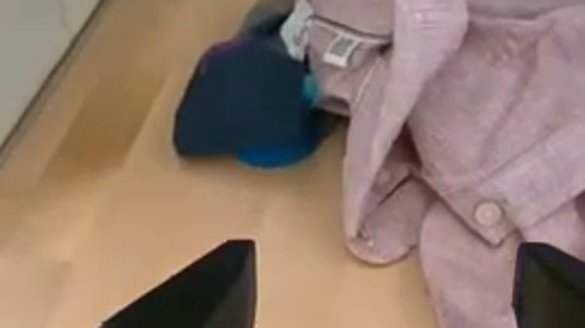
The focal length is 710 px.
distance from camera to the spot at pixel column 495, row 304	0.34 m
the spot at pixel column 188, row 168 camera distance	0.43 m
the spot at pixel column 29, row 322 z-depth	0.36 m
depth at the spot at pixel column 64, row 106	0.48 m
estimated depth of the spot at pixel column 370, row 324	0.35 m
